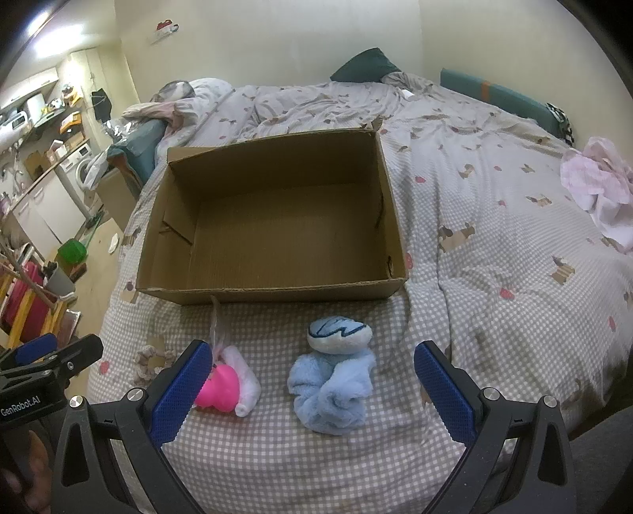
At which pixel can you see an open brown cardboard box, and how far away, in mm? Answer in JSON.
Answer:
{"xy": [273, 291], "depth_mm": 208}

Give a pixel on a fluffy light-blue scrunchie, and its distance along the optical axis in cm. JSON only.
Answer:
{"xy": [332, 390], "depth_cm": 16.3}

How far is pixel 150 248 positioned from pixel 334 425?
27.4 centimetres

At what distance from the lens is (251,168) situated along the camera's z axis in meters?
0.306

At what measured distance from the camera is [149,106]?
52.5 centimetres

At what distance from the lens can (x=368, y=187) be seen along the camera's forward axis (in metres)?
0.337

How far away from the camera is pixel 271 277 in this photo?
308 millimetres

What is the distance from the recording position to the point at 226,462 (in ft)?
0.529

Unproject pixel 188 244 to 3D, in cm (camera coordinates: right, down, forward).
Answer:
(-19.0, -4.5, 33.1)

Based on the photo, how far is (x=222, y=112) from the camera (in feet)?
2.474

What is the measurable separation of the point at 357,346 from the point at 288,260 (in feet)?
0.541

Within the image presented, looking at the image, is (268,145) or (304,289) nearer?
(304,289)

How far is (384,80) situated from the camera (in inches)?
45.92

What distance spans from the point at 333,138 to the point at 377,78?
1.487 m

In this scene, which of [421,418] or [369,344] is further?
[369,344]

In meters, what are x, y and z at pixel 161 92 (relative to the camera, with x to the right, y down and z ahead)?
(-0.642, -0.762, 0.650)

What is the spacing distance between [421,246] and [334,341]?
0.687ft

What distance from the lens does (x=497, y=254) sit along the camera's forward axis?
0.275m
